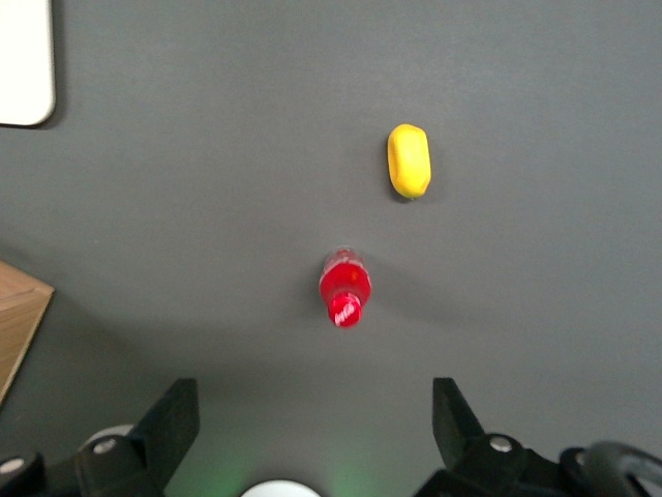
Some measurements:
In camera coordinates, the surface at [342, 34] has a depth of 18 inches.
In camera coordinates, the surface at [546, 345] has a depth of 20 inches.
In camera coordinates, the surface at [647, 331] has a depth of 20 inches.
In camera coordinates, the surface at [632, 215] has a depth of 19 inches.
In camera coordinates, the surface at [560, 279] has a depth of 20 inches.
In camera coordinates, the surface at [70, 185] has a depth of 19 inches.
